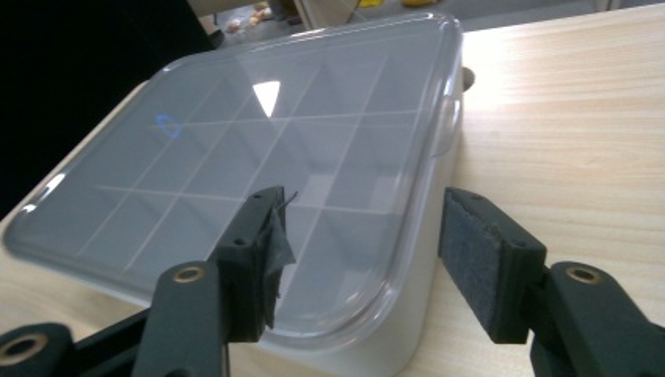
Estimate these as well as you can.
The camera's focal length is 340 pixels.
Q: What's the distance from my viewpoint to the spot at pixel (421, 151)? I need it in inches.
A: 6.7
Q: Which one is less deep in the scene, the spot at pixel (264, 228) or the spot at pixel (317, 349)?
A: spot at pixel (264, 228)
Q: What is the depth value of the spot at pixel (443, 18)? I need it in inches.
A: 9.9
